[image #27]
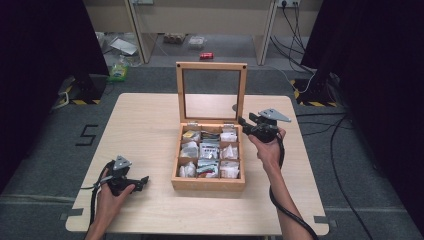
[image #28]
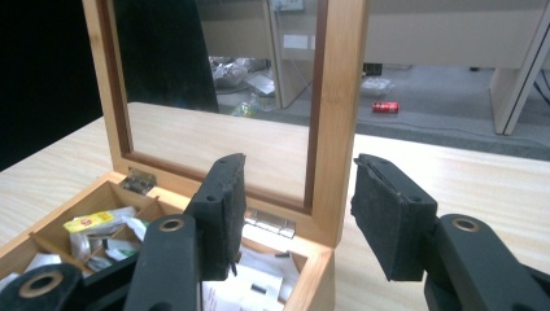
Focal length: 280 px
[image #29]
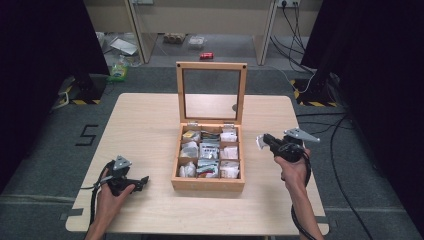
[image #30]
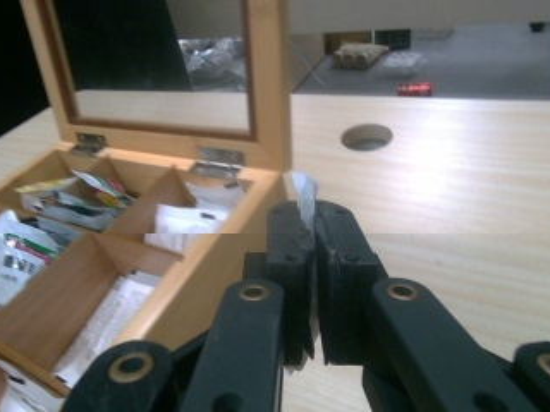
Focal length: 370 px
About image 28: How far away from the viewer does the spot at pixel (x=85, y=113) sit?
about 36.2 in
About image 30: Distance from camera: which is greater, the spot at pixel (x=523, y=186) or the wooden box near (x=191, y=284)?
the spot at pixel (x=523, y=186)
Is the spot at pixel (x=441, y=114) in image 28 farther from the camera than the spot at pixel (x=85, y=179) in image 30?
yes
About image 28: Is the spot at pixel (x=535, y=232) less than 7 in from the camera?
no
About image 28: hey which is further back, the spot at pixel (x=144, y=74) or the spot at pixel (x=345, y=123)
the spot at pixel (x=144, y=74)
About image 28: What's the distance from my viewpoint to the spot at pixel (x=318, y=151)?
about 6.4 in
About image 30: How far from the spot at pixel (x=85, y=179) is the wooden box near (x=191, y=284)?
about 5.6 in
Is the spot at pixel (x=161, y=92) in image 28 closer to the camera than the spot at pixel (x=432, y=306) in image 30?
no
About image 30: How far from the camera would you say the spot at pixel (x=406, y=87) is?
about 64.0 in
